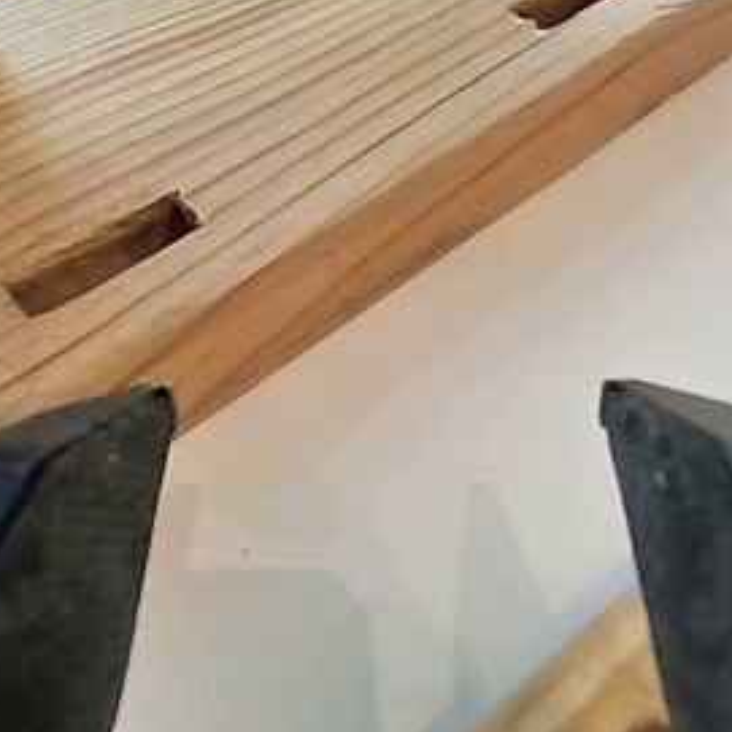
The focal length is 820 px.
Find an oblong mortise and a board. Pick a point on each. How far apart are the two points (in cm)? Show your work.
Oblong mortise: pixel (158, 222), depth ≈ 15.2 cm
Board: pixel (225, 128), depth ≈ 16.4 cm
Gap across the image ≈ 2.3 cm
Depth gap = 16.4 - 15.2 = 1.2 cm
Total distance = √(gap across the image² + depth gap²) = √(2.3² + 1.2²) = 2.6 cm
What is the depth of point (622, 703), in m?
0.10
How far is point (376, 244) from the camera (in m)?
0.16
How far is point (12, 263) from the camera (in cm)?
13.9
